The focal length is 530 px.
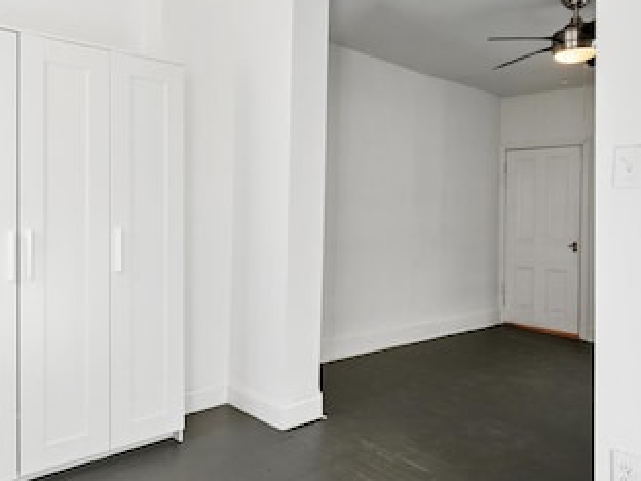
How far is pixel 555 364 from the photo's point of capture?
495 centimetres

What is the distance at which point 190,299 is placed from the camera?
10.7 ft

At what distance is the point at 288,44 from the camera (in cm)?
301

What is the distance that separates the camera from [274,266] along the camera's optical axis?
317cm

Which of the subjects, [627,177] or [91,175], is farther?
[91,175]

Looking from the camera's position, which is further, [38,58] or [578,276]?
[578,276]

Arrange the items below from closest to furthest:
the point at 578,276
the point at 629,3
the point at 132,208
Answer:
the point at 629,3, the point at 132,208, the point at 578,276

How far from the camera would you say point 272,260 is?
3185 mm

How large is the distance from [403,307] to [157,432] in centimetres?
319

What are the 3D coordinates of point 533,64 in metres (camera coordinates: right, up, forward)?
(1.94, 1.67, 5.19)

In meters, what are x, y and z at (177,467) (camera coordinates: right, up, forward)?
(-0.73, -1.12, 2.60)

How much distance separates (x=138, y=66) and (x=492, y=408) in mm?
3095

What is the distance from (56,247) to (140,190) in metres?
0.52

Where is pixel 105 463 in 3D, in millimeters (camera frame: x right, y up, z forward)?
(-1096, -1115, 2587)

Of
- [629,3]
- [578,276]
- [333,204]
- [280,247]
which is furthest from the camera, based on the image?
[578,276]

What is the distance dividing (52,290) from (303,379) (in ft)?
5.17

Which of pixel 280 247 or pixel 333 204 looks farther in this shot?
pixel 333 204

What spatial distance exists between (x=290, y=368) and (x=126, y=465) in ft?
3.42

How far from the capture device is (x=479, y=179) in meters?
6.38

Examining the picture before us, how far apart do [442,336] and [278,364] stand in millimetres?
3135

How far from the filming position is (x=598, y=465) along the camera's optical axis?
1959 millimetres

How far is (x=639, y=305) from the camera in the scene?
185cm

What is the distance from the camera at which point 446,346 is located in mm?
5456
